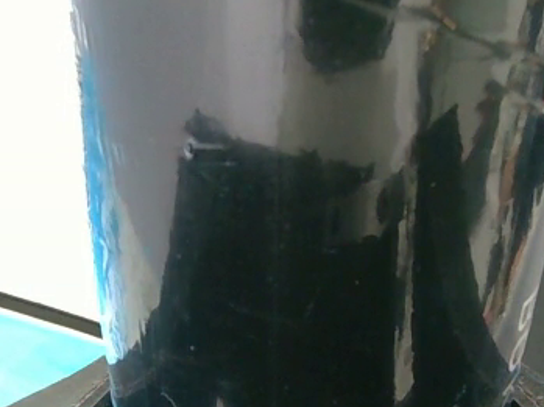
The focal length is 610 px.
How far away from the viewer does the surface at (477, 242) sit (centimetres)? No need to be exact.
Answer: 7 centimetres.
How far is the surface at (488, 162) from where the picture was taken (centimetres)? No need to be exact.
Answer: 6 centimetres.
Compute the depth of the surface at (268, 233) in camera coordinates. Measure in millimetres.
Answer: 65 millimetres.
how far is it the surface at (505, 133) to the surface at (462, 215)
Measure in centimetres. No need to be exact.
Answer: 1 centimetre.
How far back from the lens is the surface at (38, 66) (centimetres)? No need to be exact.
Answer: 48 centimetres.
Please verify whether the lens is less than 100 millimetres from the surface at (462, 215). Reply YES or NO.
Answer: YES.
